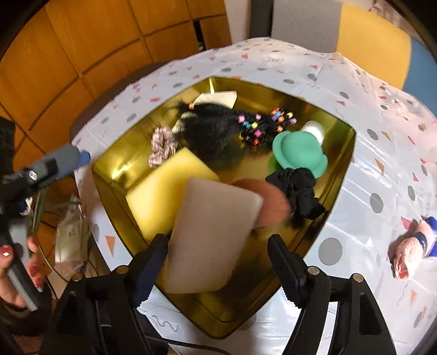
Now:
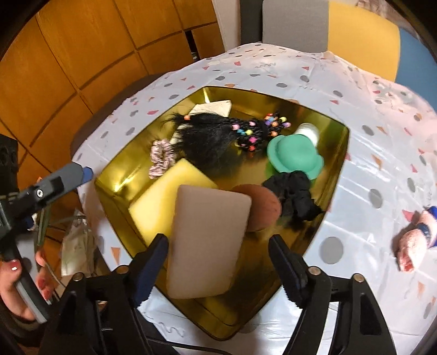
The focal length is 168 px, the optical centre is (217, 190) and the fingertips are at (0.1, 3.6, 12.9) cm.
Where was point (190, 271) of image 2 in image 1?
[188, 268]
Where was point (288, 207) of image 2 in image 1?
[290, 204]
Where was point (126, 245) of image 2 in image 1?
[123, 236]
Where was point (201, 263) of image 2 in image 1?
[201, 259]
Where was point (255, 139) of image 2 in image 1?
[260, 133]
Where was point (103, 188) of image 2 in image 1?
[101, 174]
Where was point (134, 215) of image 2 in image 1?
[131, 204]
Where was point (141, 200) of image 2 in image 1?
[139, 188]
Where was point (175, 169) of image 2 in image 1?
[176, 159]
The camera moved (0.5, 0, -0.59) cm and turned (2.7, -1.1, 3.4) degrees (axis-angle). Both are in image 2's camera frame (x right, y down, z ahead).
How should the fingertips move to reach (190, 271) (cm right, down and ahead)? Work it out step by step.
Same point in image 1: (188, 268)
Lens distortion: small
With the camera's turn undone = (188, 268) rotated by (-2.7, 1.1, -3.4) degrees = (196, 279)
Parallax in y = 279 - 271 = 8 px, too small to triangulate
Depth ~ 11.8 cm
Right of the camera ~ -2.1 cm
Down from the camera ~ 6.3 cm
Offset = (right, down, depth) - fingertips = (-2.1, 6.3, 11.8) - (0.1, 3.6, 12.9) = (-2.2, 2.7, -1.1) cm
Between the fingers? no
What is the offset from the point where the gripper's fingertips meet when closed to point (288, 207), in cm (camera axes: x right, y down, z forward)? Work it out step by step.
Same point in image 1: (290, 204)
Lens distortion: small
With the camera's turn undone = (290, 204) rotated by (-2.7, 1.1, -3.4) degrees = (295, 208)
Parallax in x = 295 - 288 = 7 px, too small to triangulate
Depth ~ 15.2 cm
Right of the camera ~ 6.8 cm
Down from the camera ~ 1.6 cm
Offset = (right, down, depth) - fingertips = (6.8, 1.6, 15.2) - (0.1, 3.6, 12.9) = (6.7, -2.0, 2.3) cm
Between the fingers? no
